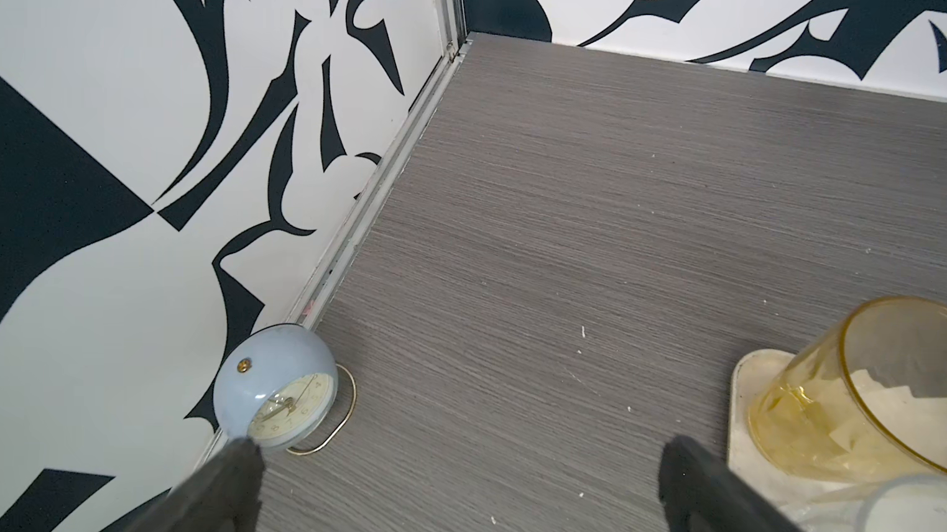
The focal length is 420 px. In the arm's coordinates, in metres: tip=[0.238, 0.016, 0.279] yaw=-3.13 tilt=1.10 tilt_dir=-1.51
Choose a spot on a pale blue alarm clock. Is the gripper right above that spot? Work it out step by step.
Pale blue alarm clock: at (278, 375)
Spot straight below the gripper: (487, 524)
Gap right in the image ≈ -0.140 m
Gap up in the image ≈ 0.082 m
Image right, in the arm's axes = (cos(yaw), sin(yaw)) = (cos(-3.13), sin(-3.13)) = (-1.000, -0.012)
Image up, in the arm's axes = (-sin(yaw), cos(yaw)) = (0.012, -1.000)
Move = gap right · image right + gap up · image up = -0.140 · (-1.000, -0.012) + 0.082 · (0.012, -1.000) = (0.141, -0.080) m
Goal = tip + move = (0.238, 0.016) + (0.141, -0.080) = (0.379, -0.064) m
Length of the move = √(0.141² + (-0.080)²) = 0.162 m
Lined up (within 0.02 m)? 0.162 ≥ 0.02, so no
